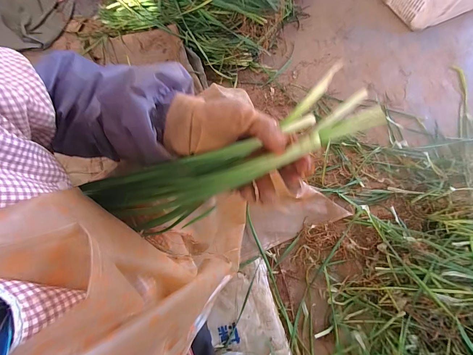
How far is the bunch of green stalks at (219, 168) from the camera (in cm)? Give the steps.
Opposite edges: (108, 212), (367, 89)
Actual size ≈ 33.7 cm
Apparent size = √((367 − 108)² + (212 − 89)²) = 287 px
Focal length ≈ 260 px
Depth = focal length × actual size ÷ apparent size = 260 × 33.7 ÷ 287 = 30.5 cm
